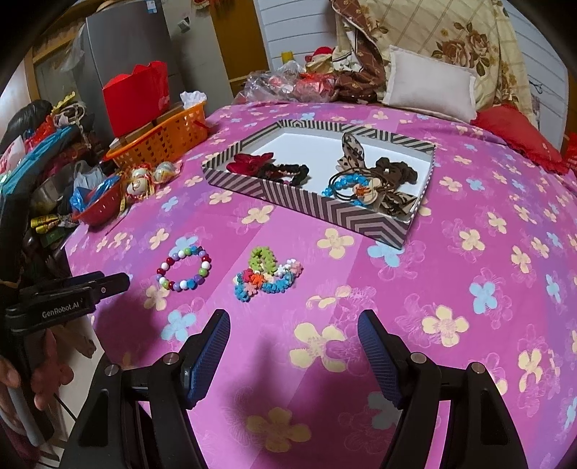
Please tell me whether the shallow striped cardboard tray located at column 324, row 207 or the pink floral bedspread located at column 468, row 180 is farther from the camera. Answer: The pink floral bedspread
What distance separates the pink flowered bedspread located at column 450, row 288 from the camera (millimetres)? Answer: 168 millimetres
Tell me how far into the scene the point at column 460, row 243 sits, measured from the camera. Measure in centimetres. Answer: 19.7 centimetres
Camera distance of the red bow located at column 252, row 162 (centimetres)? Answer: 32.6 centimetres
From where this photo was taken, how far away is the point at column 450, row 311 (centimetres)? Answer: 15.5 centimetres
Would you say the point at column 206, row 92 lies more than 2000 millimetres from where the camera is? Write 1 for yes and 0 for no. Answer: 0
